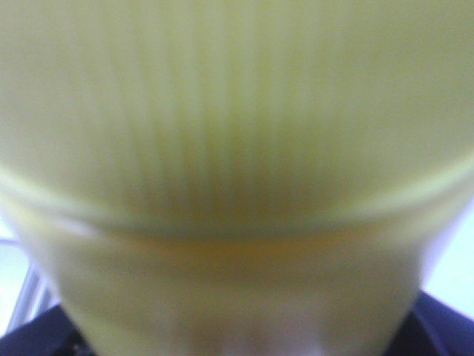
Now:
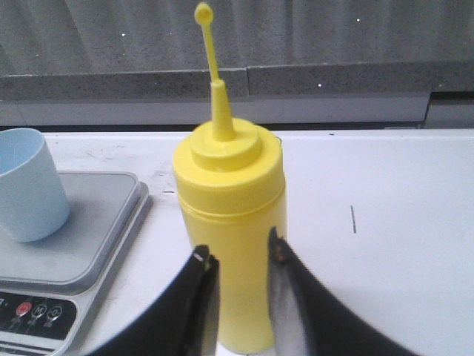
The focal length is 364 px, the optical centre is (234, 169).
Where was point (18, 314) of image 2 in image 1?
out of view
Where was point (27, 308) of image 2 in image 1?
out of view
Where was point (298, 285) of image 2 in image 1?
on the gripper
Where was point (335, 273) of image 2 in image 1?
out of view
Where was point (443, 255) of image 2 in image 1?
out of view
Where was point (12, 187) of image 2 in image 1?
out of view
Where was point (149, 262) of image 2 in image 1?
out of view
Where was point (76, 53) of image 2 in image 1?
out of view
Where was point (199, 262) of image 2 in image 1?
on the gripper
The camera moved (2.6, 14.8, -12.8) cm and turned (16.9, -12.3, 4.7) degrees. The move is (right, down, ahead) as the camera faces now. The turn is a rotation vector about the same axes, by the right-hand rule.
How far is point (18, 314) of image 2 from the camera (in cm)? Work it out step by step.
In image 1: out of view, so can't triangulate
Depth by eye ≈ 29.3 cm
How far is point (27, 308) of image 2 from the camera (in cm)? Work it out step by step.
In image 1: out of view, so can't triangulate
Depth by eye ≈ 29.7 cm
